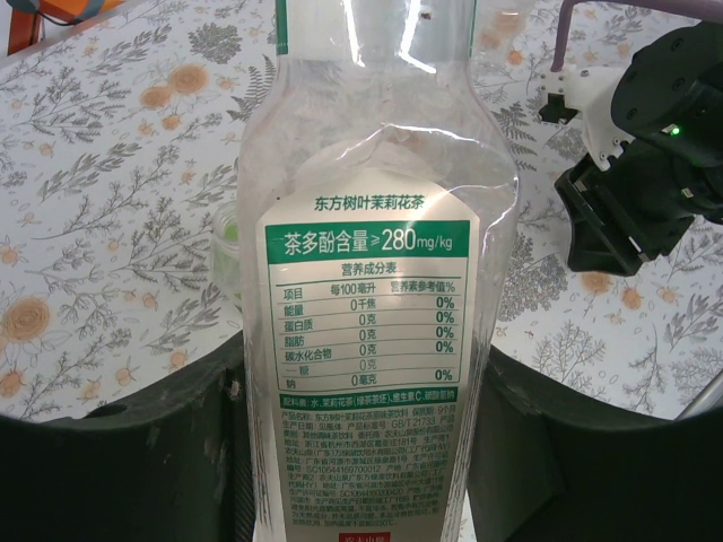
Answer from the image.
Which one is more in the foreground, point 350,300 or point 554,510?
Point 554,510.

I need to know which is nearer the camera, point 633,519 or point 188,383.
Point 633,519.

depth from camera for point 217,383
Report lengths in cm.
About 9.0 cm.

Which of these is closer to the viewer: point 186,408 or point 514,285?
Point 186,408.

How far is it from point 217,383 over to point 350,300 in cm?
About 3.3 cm.

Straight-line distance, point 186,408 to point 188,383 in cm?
About 1.6 cm.

